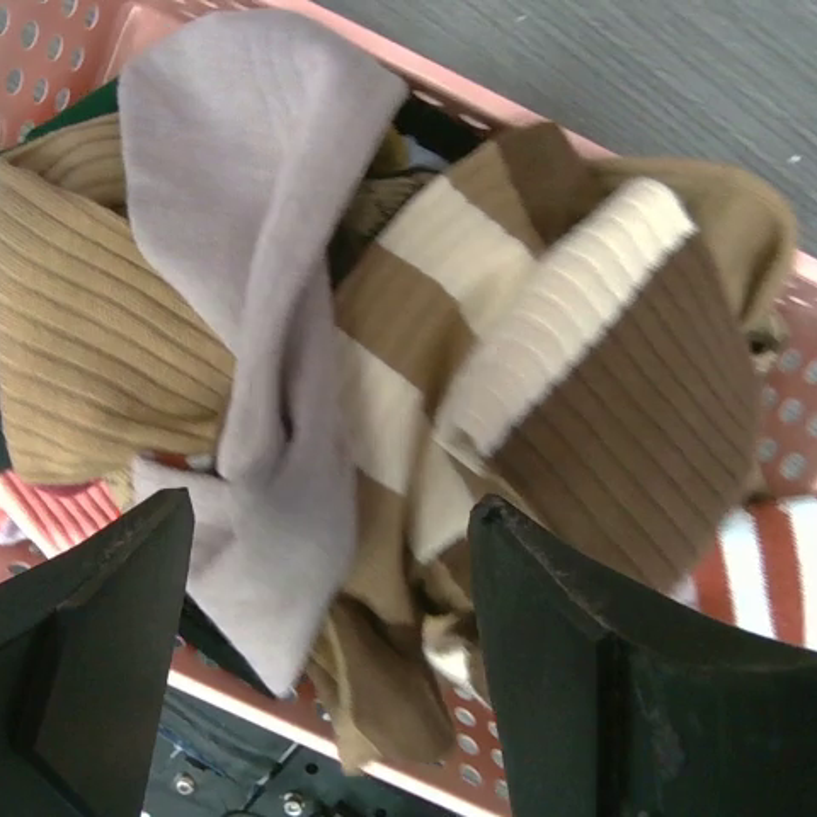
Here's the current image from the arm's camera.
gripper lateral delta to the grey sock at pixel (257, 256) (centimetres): 1.4 left
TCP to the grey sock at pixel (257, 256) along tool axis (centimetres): 4.7
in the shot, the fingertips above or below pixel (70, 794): above
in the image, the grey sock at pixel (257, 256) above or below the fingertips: above
